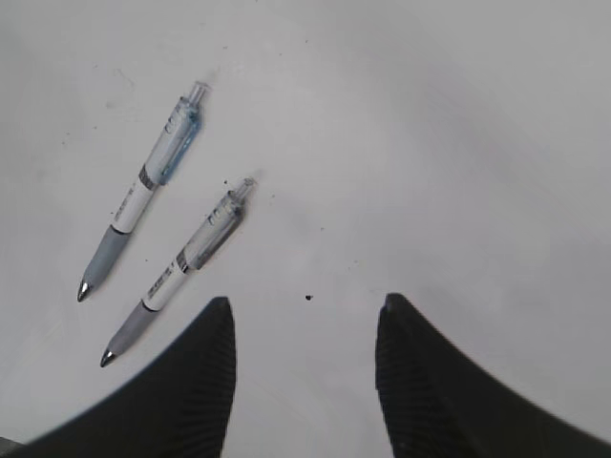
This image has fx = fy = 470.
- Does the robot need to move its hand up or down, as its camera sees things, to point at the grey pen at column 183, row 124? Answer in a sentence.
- In the camera picture, the vertical way to aim at the grey pen at column 183, row 124 is up.
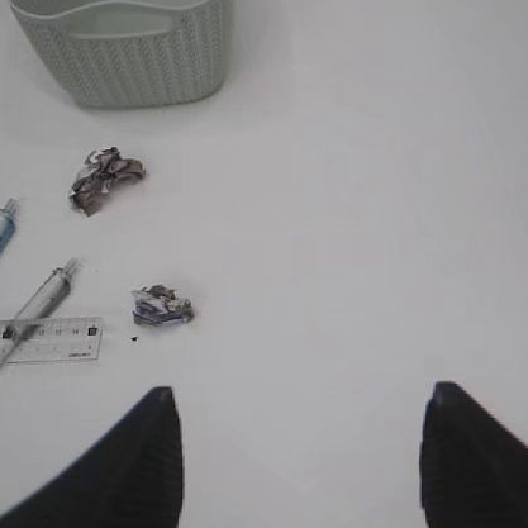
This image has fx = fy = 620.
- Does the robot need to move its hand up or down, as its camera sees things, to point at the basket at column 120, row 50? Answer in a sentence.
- In the camera picture, the vertical way to aim at the basket at column 120, row 50 is up.
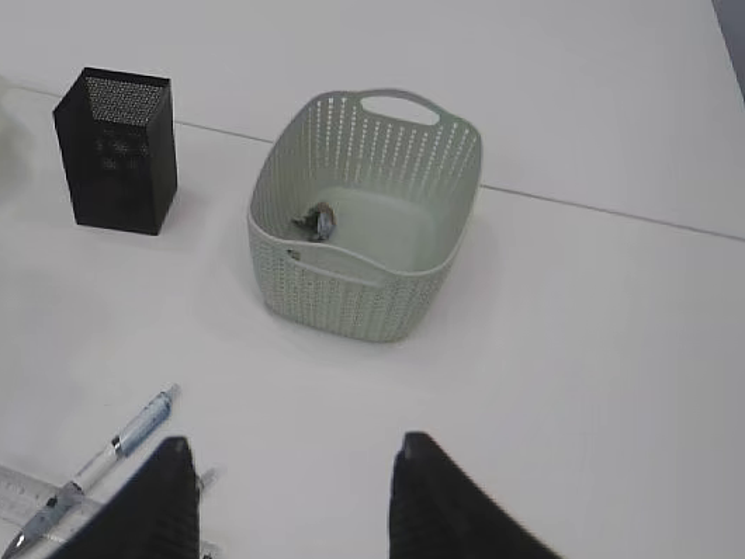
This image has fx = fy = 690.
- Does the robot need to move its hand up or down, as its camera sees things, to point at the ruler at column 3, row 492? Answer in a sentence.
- In the camera picture, the vertical way to aim at the ruler at column 3, row 492 is down.
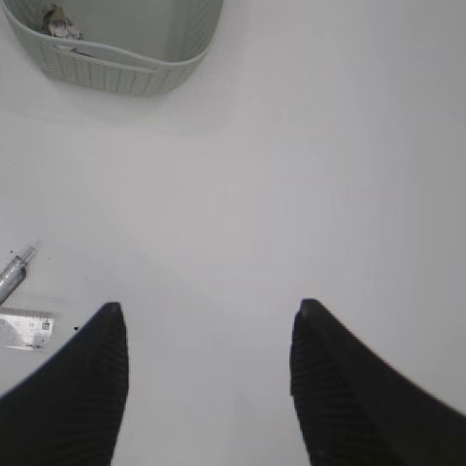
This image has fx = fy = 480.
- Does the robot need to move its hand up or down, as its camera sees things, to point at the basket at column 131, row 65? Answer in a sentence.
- In the camera picture, the vertical way to aim at the basket at column 131, row 65 is up.
